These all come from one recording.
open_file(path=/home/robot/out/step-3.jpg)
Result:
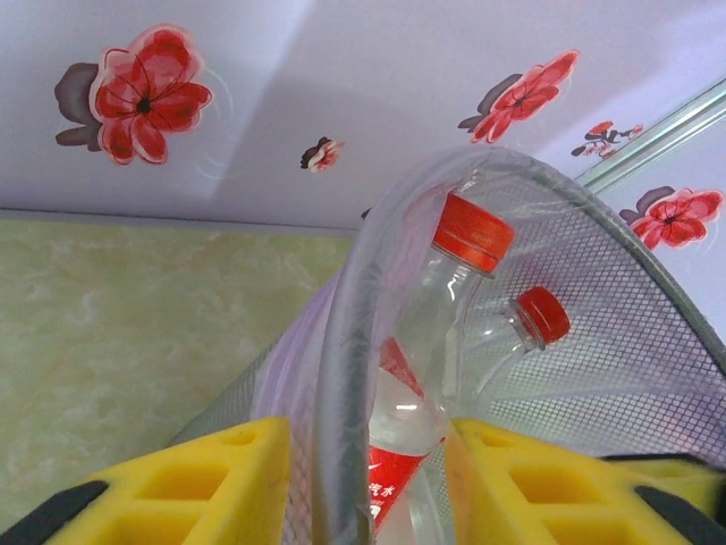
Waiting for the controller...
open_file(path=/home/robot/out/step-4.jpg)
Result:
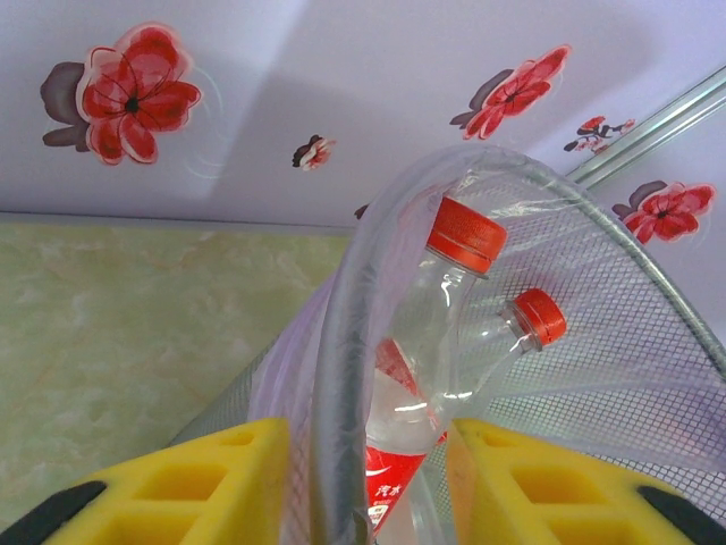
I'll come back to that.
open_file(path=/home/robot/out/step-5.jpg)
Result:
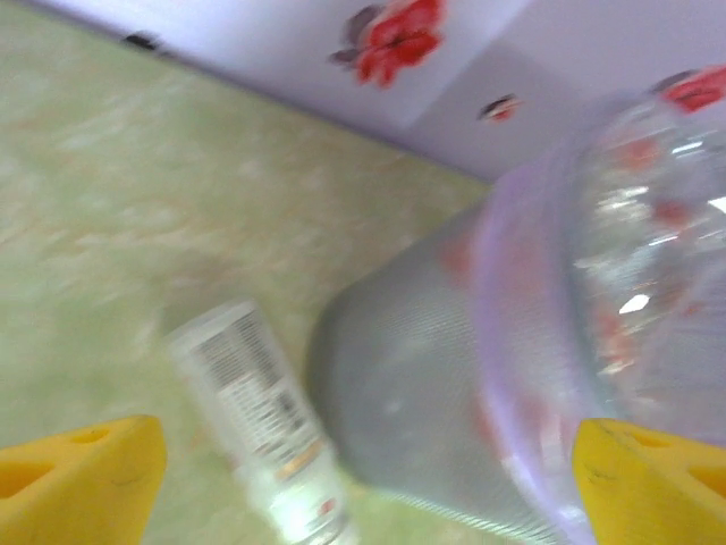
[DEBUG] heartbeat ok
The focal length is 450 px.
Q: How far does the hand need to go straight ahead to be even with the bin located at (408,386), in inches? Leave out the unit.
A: 5.3
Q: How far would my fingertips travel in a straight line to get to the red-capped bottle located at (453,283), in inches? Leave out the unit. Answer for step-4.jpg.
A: 2.9
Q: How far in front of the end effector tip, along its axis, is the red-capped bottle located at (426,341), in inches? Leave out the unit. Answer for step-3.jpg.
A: 2.4
